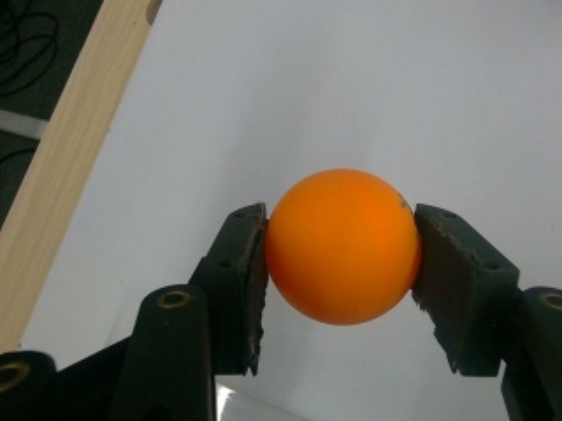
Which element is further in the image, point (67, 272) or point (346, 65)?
point (67, 272)

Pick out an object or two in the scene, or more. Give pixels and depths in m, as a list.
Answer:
- ball (343, 246): 0.075 m

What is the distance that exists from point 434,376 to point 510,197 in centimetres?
13.3

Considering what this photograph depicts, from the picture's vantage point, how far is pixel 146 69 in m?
0.383

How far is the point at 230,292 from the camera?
70mm

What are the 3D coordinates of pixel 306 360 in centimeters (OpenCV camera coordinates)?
(1.8, 10.7, 27.0)

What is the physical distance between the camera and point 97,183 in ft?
1.201

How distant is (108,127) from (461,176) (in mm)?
333

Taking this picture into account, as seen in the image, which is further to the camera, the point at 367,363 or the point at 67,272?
the point at 67,272

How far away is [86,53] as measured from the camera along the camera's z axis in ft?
1.408

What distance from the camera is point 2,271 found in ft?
1.301

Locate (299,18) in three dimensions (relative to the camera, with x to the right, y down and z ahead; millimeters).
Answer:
(17, -174, 343)

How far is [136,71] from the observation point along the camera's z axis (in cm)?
38.7

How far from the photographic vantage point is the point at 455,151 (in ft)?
0.897

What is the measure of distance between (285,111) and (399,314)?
18.7 cm

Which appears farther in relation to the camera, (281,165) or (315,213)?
(281,165)

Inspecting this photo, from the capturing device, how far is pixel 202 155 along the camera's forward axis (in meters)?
0.339

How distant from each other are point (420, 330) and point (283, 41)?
267 mm
